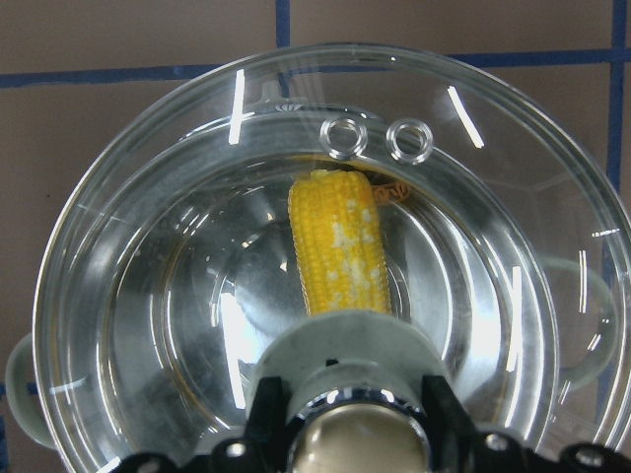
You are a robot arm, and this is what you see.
range to point (178, 59) = 0.333 meters.
point (365, 176) depth = 0.258 meters.
camera depth of point (465, 390) = 0.264 meters.
distance from camera to point (390, 25) = 0.329 meters.
which farther point (269, 376) or point (534, 48) = Point (534, 48).
point (281, 389) z-depth = 0.149 meters.
